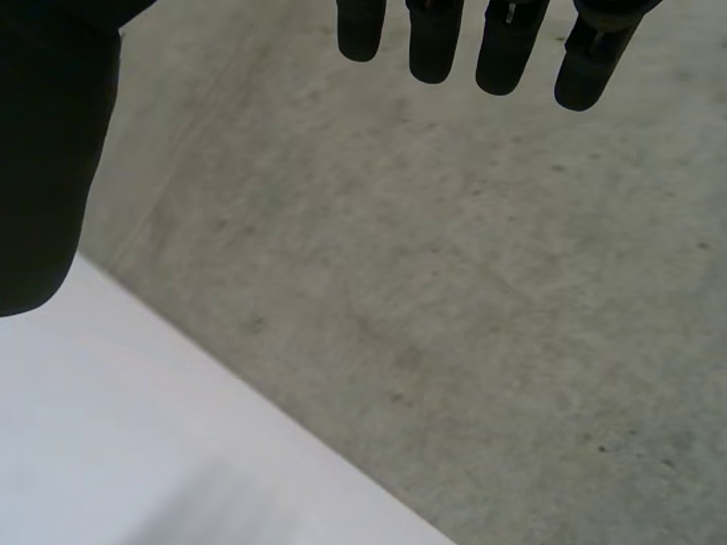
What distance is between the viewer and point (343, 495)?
596 millimetres

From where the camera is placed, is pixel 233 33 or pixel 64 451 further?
pixel 233 33

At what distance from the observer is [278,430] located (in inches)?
24.75

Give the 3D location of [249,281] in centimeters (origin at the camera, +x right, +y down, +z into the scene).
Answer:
(-14.8, 1.1, 67.3)

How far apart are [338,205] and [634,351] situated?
15.33 inches

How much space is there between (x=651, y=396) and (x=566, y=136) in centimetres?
31.9

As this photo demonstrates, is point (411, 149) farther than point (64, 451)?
Yes

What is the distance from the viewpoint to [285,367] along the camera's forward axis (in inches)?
26.72

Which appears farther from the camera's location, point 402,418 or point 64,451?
point 402,418

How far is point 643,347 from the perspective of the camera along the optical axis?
0.624 m

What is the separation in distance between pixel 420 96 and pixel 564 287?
0.283 m

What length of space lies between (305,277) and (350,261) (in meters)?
0.062

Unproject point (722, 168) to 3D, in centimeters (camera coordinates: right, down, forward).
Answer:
(39.6, -11.6, 59.6)

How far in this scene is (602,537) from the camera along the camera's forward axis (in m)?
0.651

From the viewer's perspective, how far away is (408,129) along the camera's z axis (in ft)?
2.073

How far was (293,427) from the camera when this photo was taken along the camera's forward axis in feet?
2.170

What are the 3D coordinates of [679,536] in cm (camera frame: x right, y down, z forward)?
(37.4, 31.3, 63.9)

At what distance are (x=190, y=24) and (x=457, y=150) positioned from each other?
0.374 metres

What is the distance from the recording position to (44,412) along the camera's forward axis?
405 mm

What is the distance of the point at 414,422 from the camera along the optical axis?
0.665 m

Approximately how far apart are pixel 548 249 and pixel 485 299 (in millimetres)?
93
